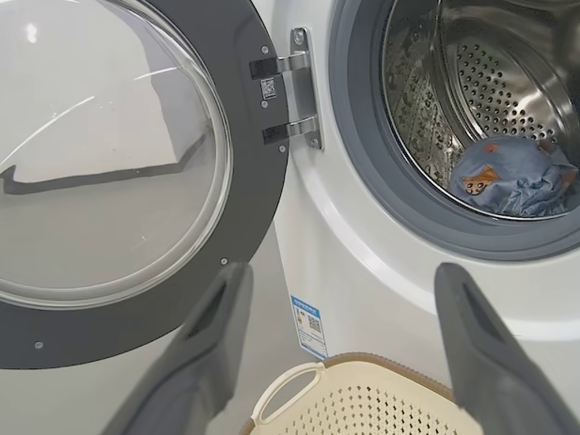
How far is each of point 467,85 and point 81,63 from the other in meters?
0.556

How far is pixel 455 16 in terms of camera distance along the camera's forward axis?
2.185 feet

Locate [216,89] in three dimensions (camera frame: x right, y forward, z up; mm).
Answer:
(-72, 457, 127)

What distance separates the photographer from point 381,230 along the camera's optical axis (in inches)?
21.09

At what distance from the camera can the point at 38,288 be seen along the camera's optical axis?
44.4 centimetres

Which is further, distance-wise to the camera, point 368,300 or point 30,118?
point 368,300

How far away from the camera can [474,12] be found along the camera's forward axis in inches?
25.65

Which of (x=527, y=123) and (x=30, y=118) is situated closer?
(x=30, y=118)

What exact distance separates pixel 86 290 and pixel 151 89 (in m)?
0.205

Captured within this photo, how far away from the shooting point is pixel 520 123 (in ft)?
2.223

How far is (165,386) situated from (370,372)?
0.541 metres

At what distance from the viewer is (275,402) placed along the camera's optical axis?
1.802 ft

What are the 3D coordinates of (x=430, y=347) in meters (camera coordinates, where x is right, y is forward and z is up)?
(0.163, 0.532, -0.151)

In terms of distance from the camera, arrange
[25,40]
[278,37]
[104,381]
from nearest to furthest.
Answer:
1. [25,40]
2. [278,37]
3. [104,381]

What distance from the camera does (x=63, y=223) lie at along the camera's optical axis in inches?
16.88

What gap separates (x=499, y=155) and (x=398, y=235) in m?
0.162

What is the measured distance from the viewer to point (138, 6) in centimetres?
39.7

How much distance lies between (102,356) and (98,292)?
7.8cm

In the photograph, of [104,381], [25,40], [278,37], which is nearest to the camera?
[25,40]

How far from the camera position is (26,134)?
0.387 m

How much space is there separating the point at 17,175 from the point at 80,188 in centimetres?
4.9

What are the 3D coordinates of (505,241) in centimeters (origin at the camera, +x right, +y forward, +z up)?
(20.2, 42.0, -2.3)

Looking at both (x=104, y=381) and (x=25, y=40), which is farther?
(x=104, y=381)
